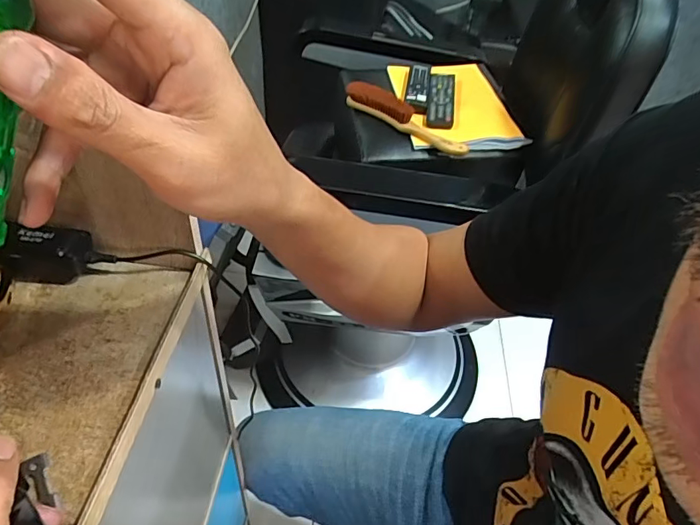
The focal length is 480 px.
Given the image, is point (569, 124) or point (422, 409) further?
point (422, 409)

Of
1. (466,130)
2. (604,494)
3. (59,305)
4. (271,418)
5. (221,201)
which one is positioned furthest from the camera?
(466,130)

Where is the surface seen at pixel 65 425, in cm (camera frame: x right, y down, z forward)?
(-18.3, 10.5, 31.0)

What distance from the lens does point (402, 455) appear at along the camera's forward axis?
61.0cm

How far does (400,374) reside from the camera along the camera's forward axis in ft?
4.225

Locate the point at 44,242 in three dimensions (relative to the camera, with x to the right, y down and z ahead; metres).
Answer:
(-0.238, -0.015, 0.377)

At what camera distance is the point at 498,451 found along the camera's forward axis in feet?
1.765

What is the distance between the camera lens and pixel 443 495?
537mm

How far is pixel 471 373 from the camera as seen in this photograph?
4.228ft

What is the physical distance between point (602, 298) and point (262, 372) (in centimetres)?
105.1

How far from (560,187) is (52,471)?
1.227 feet

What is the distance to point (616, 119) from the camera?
2.186 feet

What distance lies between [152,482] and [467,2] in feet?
6.970

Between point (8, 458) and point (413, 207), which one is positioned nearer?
point (8, 458)

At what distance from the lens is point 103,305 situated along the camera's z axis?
0.379 m

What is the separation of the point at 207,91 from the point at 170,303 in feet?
0.777

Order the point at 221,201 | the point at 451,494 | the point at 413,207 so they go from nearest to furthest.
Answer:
the point at 221,201 → the point at 451,494 → the point at 413,207

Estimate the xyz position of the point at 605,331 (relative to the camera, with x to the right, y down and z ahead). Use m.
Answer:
(0.157, 0.042, 0.297)

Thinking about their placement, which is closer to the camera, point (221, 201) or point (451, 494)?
point (221, 201)

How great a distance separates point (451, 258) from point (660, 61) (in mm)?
476

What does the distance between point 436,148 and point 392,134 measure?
0.081 m

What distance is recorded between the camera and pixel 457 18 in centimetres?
207.4

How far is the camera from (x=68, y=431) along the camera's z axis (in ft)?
1.010
